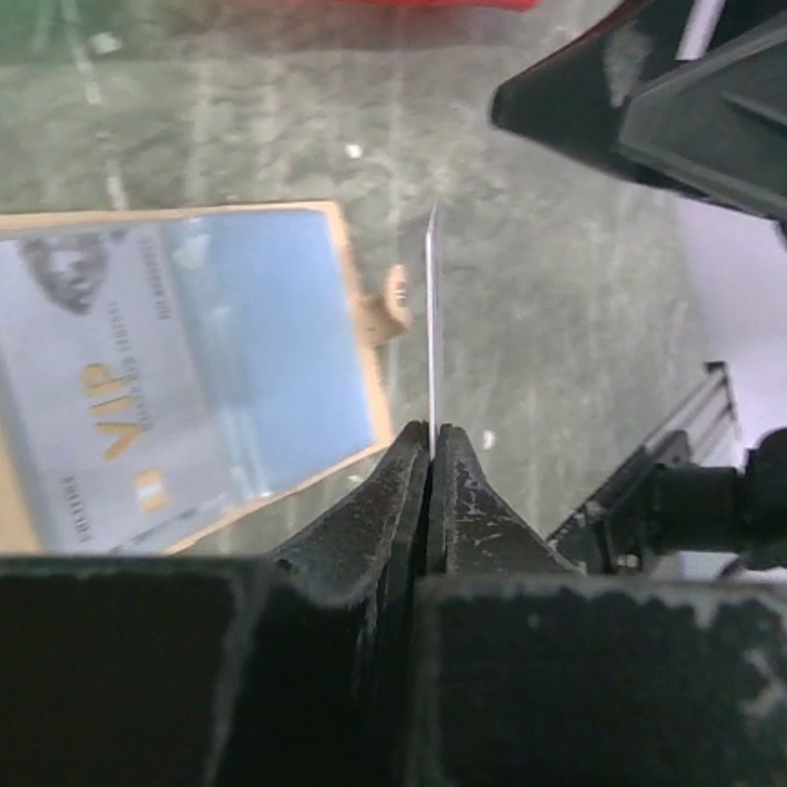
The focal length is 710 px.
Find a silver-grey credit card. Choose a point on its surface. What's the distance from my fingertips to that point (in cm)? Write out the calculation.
Where the fingertips would meet: at (473, 445), depth ≈ 14.9 cm
Silver-grey credit card: at (124, 460), depth ≈ 20.9 cm
Ahead = object depth - fingertip depth = 20.9 - 14.9 = 6.0 cm
Right of the fingertips ≈ -10.2 cm
Down from the fingertips ≈ 1.2 cm
Total distance = sqrt(ahead^2 + right^2 + down^2) = sqrt(6.0^2 + (-10.2)^2 + 1.2^2) = 11.9 cm
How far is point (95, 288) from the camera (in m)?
0.208
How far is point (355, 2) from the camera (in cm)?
32.5
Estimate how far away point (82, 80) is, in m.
0.212
